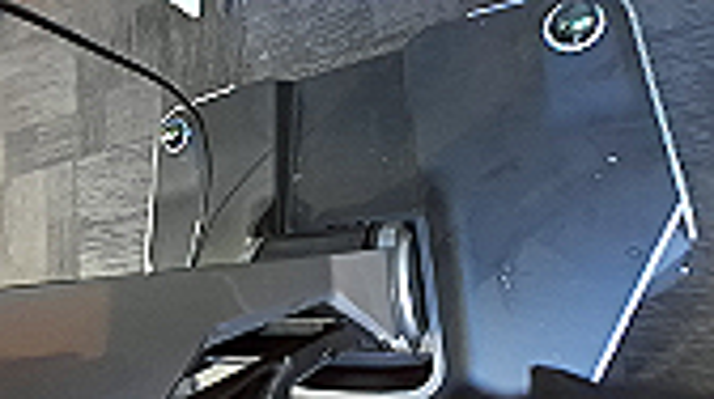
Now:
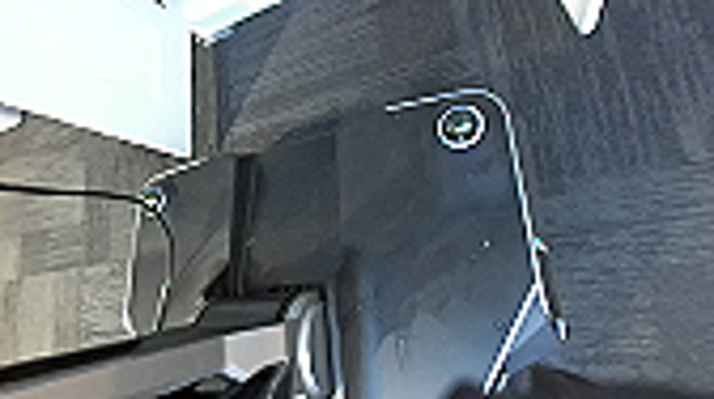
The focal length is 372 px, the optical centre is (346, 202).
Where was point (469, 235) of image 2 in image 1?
[589, 150]
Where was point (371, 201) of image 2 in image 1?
[457, 119]
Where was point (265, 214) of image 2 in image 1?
[314, 146]
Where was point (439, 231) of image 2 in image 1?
[549, 148]
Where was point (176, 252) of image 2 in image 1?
[207, 191]
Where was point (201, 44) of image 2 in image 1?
out of view
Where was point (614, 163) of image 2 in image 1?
[700, 96]
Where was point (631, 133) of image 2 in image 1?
out of view
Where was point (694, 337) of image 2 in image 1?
out of view
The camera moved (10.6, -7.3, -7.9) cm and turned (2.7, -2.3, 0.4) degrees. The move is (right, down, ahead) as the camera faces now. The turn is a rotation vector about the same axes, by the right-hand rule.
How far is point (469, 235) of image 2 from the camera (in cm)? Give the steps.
Match in image 1: (589, 150)
Lens distortion: small
Without the rotation = (589, 150) rotated by (-2.7, 2.3, -0.4) degrees = (609, 165)
Shift in x = 609 - 469 = 140 px
Pixels from centre = 609 - 346 = 263 px
Depth = (focal length × move right - pixels from centre × move ahead) / shift = (372 × 10.6 - 263 × (-7.9)) / 140 = (3943.2 - (-2077.7)) / 140 = 6020.9 / 140 = 43.0 cm
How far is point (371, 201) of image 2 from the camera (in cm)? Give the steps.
Match in image 1: (457, 119)
Lens distortion: small
Without the rotation = (457, 119) rotated by (-2.7, 2.3, -0.4) degrees = (472, 135)
Shift in x = 472 - 371 = 101 px
Pixels from centre = 472 - 346 = 126 px
Depth = (focal length × move right - pixels from centre × move ahead) / shift = (372 × 10.6 - 126 × (-7.9)) / 101 = (3943.2 - (-995.4)) / 101 = 4938.6 / 101 = 48.9 cm
